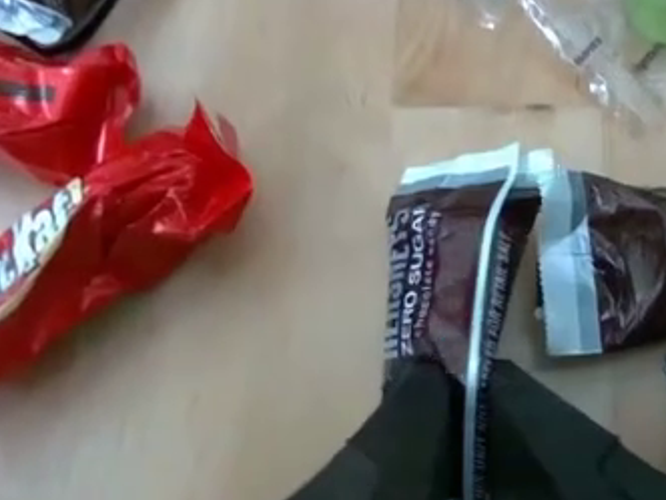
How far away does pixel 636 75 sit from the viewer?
128mm

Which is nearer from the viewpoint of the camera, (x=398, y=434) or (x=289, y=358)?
(x=398, y=434)

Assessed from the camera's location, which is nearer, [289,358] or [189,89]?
[289,358]

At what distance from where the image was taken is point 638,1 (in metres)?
0.132

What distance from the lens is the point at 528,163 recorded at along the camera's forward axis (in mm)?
115

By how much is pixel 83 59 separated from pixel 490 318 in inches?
3.69

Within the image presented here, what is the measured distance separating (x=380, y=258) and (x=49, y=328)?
0.061 m

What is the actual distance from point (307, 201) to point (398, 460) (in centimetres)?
7.4

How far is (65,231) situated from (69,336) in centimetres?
3.0

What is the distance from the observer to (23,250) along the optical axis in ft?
0.388

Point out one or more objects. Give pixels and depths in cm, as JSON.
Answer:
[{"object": "wrapper", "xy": [470, 342], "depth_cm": 10.0}]

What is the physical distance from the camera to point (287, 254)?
13.2cm

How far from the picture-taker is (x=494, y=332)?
10.2 cm

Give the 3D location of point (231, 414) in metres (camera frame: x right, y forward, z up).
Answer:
(-0.019, 0.125, -0.031)

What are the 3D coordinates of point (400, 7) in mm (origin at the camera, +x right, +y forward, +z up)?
(15, 144, 53)

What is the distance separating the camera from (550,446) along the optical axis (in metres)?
0.071

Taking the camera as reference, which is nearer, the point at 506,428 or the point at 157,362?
the point at 506,428

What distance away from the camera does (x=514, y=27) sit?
137 mm
